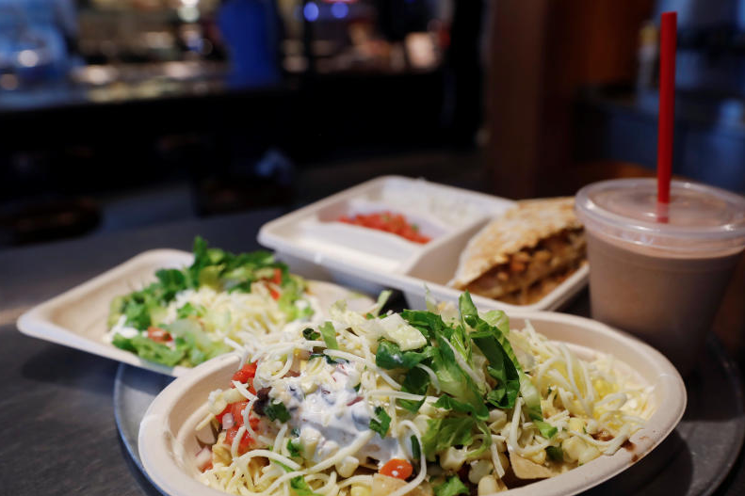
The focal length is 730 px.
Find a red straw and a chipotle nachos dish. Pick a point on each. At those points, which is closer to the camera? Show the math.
Red straw: at (665, 114), depth ~ 34.8 cm
Chipotle nachos dish: at (413, 409), depth ~ 29.5 cm
Depths: 29.5 < 34.8
Closer to the camera: chipotle nachos dish
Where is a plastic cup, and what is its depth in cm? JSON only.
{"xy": [663, 259], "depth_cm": 35.4}
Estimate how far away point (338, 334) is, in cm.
31.8
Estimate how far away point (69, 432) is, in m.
0.367
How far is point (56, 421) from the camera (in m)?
0.376
